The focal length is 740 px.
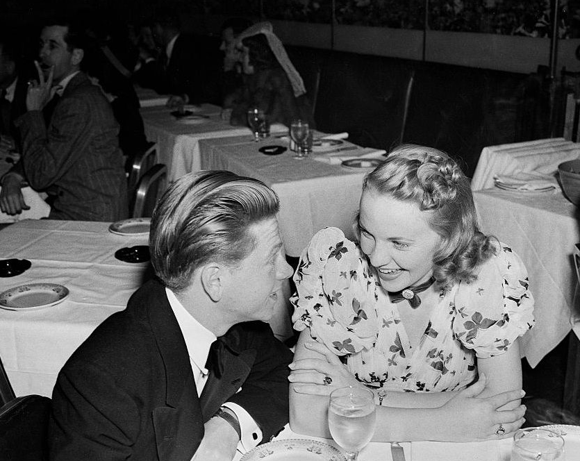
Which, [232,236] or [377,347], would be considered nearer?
[232,236]

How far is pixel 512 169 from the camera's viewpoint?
3.65 metres

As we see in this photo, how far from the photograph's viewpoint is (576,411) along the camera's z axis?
9.25 ft

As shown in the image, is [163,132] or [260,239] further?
[163,132]

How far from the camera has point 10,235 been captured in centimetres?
289

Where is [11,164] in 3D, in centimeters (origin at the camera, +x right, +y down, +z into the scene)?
(-160, -38, 426)

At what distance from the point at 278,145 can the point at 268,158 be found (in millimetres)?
318

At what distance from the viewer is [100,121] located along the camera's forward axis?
3.76m

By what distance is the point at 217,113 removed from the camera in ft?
19.2

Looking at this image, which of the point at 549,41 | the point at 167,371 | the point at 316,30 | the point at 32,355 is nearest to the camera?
the point at 167,371

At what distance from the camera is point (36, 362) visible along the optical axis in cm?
213

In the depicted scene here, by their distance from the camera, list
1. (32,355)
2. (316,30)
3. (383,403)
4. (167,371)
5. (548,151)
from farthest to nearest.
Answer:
(316,30) > (548,151) > (32,355) > (383,403) > (167,371)

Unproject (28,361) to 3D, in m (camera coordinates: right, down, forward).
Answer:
(-0.76, 0.38, 2.13)

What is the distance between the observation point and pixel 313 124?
5.55 metres

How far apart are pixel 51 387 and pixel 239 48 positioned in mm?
4044

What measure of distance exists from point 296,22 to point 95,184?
4478 mm

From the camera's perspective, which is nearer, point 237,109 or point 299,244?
point 299,244

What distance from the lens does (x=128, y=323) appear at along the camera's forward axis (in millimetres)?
1389

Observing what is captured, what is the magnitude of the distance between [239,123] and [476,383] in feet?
12.7

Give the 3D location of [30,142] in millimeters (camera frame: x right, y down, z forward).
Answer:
(-1311, -443, 3736)

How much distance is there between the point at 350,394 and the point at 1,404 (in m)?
1.30

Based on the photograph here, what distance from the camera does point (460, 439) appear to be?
57.1 inches

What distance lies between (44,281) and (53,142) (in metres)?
1.49
